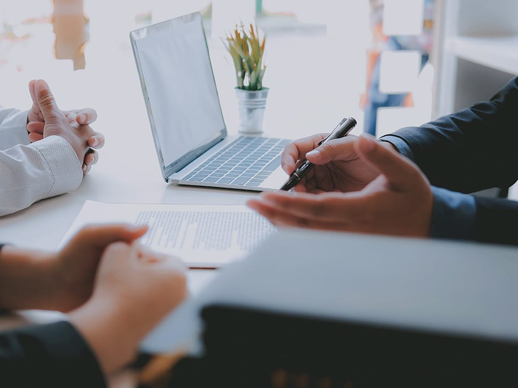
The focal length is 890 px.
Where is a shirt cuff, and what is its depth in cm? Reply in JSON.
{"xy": [60, 164], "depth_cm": 115.0}
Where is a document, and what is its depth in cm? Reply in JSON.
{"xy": [186, 230], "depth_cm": 103.3}
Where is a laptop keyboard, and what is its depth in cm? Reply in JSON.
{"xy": [241, 162], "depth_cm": 128.8}
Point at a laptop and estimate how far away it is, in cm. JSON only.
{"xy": [196, 113], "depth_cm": 132.9}
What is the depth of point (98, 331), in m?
0.782
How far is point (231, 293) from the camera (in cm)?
71.5
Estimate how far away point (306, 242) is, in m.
0.757
